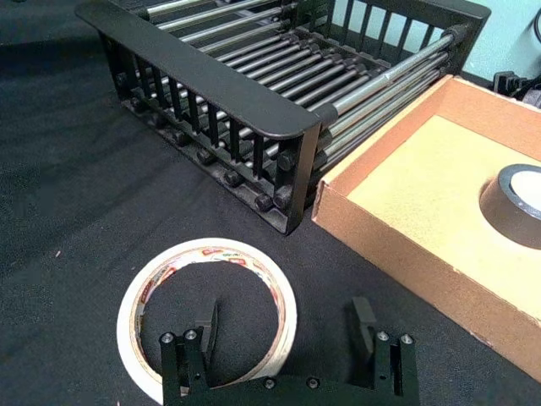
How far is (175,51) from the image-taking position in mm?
203

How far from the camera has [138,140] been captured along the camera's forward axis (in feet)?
0.922

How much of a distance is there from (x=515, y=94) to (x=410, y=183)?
0.176m

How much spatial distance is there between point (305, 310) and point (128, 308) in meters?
0.095

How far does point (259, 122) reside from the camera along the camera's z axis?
156mm

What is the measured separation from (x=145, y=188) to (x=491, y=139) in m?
0.305

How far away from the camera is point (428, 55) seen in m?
0.247

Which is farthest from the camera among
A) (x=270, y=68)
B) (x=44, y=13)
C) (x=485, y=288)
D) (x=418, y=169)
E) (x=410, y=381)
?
(x=44, y=13)

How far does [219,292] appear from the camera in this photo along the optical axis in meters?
0.192

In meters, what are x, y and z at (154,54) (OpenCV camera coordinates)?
(-0.071, -0.093, 0.199)

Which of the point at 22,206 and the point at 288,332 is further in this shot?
the point at 22,206

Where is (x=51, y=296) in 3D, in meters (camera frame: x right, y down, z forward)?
(-0.124, 0.050, 0.185)

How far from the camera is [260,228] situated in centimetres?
22.5

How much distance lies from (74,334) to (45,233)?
78mm

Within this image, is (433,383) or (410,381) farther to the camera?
(433,383)

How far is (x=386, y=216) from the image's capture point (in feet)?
0.773

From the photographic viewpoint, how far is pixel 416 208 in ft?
0.794

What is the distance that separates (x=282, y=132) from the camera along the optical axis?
15.1 cm

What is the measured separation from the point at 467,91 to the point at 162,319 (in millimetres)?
312

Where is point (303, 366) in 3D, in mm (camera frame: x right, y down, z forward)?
(15, 80, 168)

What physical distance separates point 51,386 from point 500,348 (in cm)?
22.6

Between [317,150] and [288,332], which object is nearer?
[288,332]

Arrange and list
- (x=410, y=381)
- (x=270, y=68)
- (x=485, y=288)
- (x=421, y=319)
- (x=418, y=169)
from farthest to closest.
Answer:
(x=270, y=68) > (x=418, y=169) > (x=421, y=319) > (x=485, y=288) > (x=410, y=381)
